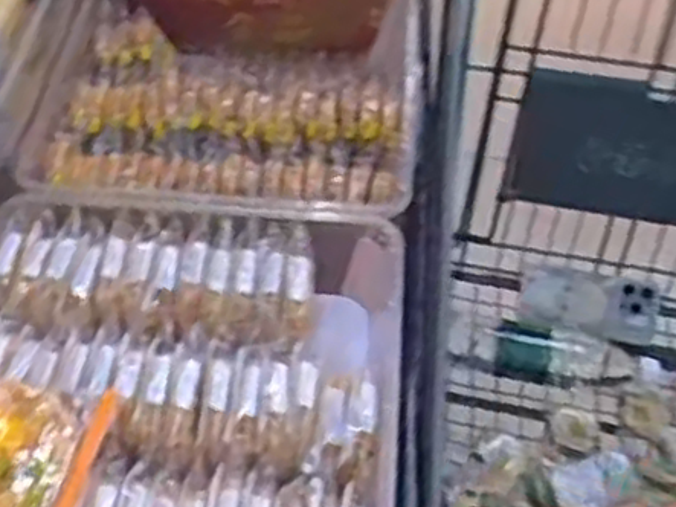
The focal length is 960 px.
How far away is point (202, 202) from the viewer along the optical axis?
71.6cm

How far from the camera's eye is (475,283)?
117.5cm

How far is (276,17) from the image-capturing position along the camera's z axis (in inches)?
38.05

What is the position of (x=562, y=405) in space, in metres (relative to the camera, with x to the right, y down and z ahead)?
(0.234, 0.160, 1.088)

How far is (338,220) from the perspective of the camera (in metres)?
0.706

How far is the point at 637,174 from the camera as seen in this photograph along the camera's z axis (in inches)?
42.50

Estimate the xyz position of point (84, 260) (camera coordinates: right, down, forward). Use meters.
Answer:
(-0.183, 0.005, 0.679)

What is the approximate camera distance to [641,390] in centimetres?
108.6

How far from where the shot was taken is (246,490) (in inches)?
22.59

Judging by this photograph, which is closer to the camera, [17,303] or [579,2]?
[17,303]

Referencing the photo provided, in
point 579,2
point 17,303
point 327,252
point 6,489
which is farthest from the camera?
point 579,2

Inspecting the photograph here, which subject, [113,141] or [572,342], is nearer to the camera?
[113,141]

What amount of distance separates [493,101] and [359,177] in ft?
1.149

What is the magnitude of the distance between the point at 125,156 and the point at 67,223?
0.356ft

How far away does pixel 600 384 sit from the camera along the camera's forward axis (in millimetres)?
1082

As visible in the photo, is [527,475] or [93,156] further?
[527,475]

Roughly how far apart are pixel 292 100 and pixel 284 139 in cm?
4.4

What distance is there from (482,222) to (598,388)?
0.707ft

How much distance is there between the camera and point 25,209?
2.260 ft

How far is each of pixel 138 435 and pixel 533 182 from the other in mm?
648

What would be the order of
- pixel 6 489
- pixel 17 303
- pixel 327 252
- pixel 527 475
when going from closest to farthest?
pixel 6 489 < pixel 17 303 < pixel 327 252 < pixel 527 475

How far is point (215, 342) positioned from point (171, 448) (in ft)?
0.257

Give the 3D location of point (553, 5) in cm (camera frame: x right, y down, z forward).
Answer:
(22.6, -26.6, 106.1)
